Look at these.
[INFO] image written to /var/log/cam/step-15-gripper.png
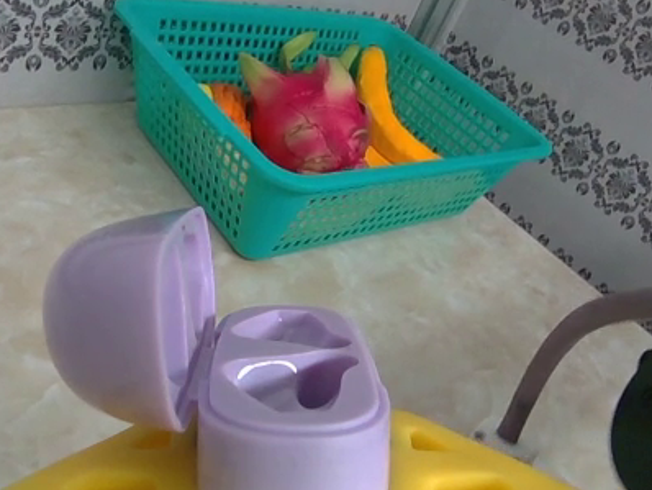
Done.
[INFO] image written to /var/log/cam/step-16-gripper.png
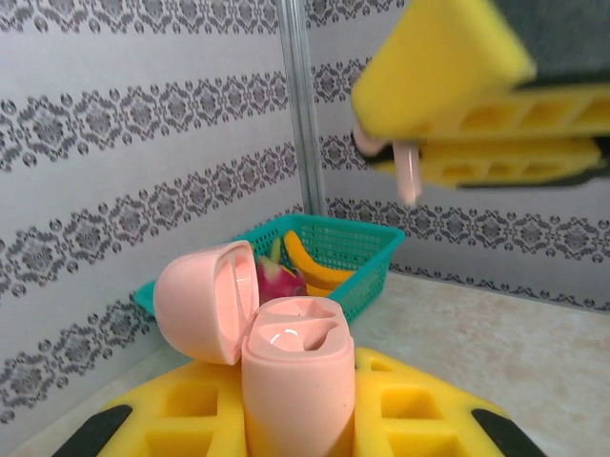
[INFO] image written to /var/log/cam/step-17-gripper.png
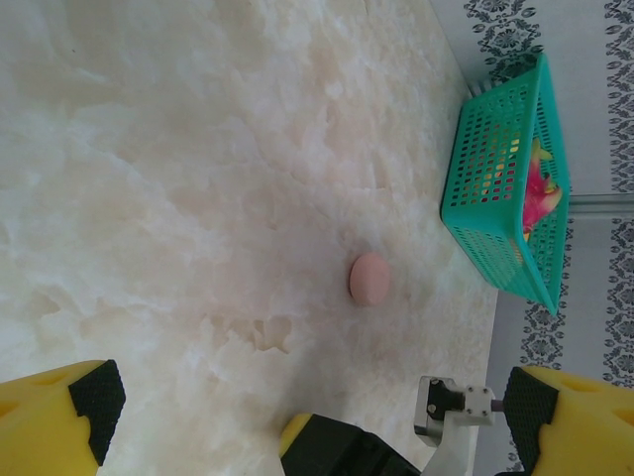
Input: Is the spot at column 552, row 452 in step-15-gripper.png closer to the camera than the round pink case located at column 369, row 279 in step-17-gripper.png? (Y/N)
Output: N
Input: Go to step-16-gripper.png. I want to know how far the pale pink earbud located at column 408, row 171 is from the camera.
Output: about 99 millimetres
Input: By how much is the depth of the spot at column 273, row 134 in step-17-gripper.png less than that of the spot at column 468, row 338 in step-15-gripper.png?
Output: 244 millimetres
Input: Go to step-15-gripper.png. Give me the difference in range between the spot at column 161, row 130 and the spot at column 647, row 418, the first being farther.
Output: about 350 millimetres
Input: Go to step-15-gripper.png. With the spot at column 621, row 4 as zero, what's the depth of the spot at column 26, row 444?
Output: about -349 millimetres
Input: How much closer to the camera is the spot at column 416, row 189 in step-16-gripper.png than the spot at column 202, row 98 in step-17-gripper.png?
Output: 132 millimetres
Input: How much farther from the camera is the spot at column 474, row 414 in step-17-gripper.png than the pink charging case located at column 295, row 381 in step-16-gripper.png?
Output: 189 millimetres
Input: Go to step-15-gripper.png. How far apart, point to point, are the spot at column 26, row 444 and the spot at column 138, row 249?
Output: about 299 millimetres
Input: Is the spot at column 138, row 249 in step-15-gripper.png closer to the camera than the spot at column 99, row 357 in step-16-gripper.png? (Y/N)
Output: Y
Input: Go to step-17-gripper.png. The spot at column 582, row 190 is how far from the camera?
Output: about 767 millimetres
